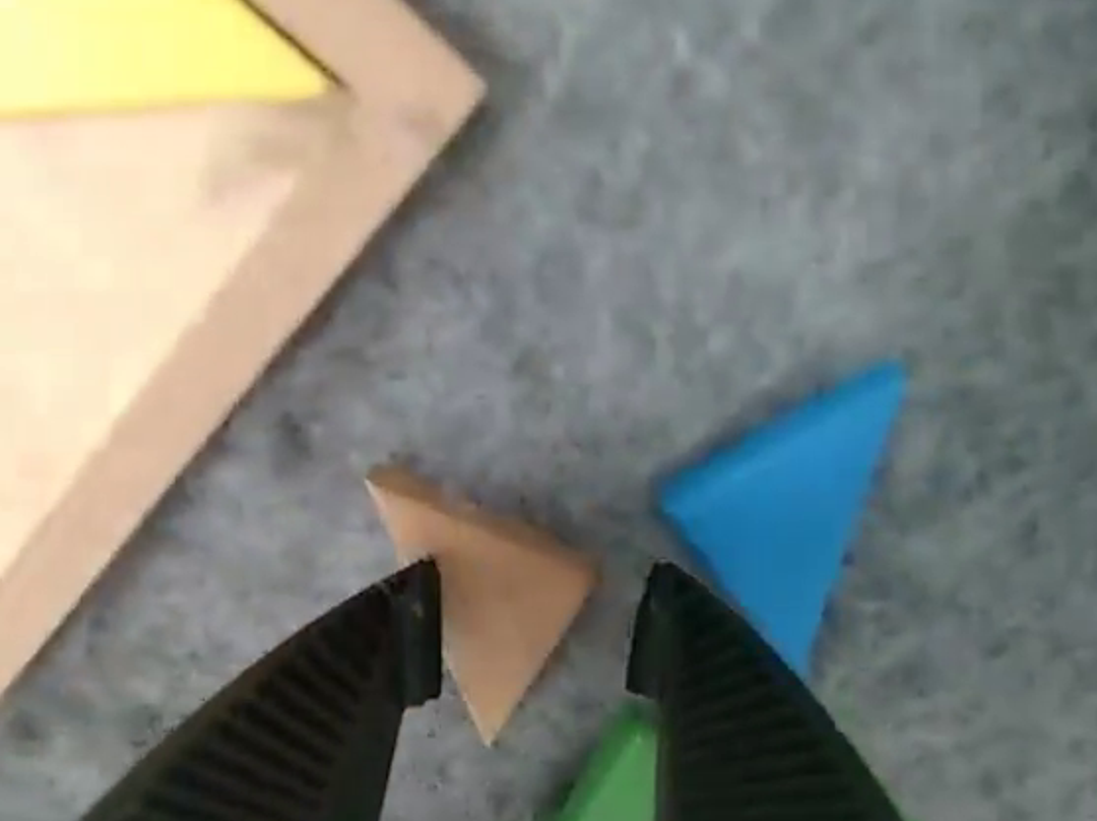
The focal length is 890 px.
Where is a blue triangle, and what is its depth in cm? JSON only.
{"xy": [771, 506], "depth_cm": 11.8}
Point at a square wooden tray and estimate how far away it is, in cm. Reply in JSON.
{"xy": [36, 404], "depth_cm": 11.6}
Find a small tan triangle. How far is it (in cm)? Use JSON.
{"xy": [516, 587], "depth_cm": 12.5}
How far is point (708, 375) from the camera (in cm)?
11.8
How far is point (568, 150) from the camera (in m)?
0.106
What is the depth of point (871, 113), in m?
0.104
